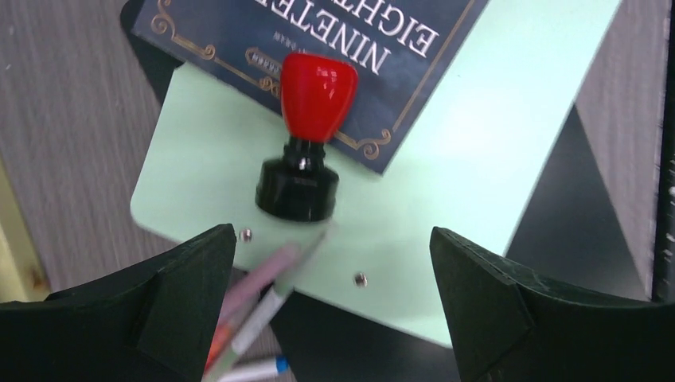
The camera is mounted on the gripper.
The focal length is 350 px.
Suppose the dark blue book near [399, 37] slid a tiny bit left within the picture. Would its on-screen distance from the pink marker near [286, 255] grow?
no
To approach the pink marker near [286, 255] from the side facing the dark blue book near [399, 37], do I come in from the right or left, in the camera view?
right
